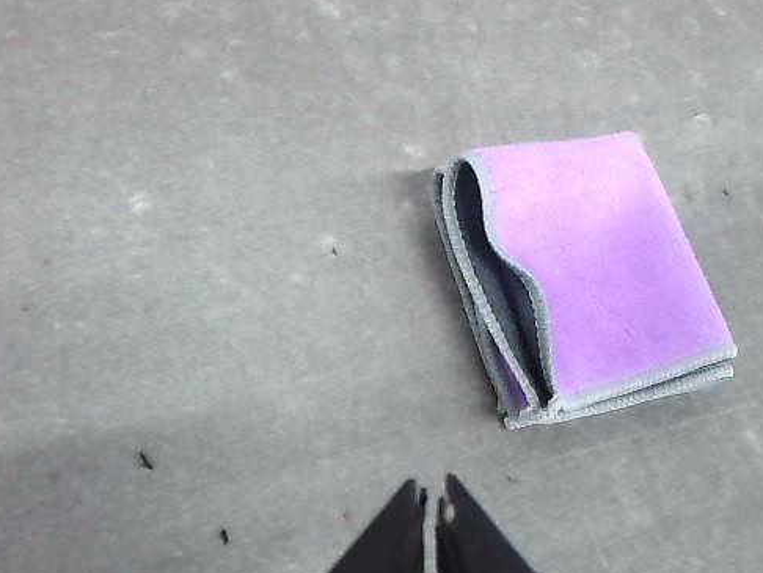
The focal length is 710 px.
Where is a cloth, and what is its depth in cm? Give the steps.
Pixel: (594, 316)
Endpoints: (538, 143), (625, 405)
Size in pixels = √((625 − 538)² + (405 − 143)²) = 276 px
True size ≈ 12.5 cm
Depth = focal length × true size / size in pixels = 710 × 12.5 / 276 = 32.2 cm
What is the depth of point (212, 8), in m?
0.345
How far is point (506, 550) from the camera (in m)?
0.100
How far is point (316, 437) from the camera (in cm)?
27.6
